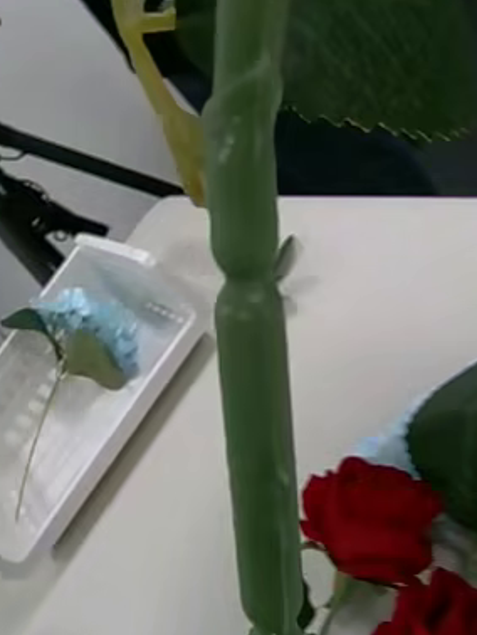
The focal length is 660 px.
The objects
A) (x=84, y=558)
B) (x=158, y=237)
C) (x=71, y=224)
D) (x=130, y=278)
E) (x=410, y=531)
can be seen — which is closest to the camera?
(x=410, y=531)

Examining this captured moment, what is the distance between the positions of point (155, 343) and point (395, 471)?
490 millimetres

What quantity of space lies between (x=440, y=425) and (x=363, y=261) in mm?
301

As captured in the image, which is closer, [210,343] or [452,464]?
[452,464]

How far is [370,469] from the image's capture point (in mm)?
391

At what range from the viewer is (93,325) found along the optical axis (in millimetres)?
821

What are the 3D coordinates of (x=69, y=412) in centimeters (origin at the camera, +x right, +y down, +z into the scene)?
(-22.2, 12.6, 89.1)

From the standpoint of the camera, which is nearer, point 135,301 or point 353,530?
point 353,530

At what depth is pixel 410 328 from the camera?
55.2cm

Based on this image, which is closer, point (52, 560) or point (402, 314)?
point (402, 314)

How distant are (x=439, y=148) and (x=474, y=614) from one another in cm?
185.8

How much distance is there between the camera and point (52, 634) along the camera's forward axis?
0.656 metres

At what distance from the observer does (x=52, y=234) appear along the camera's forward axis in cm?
127.6

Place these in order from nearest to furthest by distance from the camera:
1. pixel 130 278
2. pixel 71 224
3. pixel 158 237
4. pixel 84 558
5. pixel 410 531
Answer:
pixel 410 531, pixel 84 558, pixel 130 278, pixel 158 237, pixel 71 224

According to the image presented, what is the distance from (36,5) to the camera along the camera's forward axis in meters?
2.311

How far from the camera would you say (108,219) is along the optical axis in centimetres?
256.8

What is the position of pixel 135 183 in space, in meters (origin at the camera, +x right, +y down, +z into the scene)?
(-0.218, -0.285, 1.436)

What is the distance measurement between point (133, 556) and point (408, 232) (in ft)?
1.344

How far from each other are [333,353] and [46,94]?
2.096 meters

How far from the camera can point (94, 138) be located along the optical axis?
98.39 inches

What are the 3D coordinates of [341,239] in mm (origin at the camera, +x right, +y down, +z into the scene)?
(111, -83, 704)

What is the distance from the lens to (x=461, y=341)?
50.4 centimetres

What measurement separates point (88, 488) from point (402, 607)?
0.451 meters
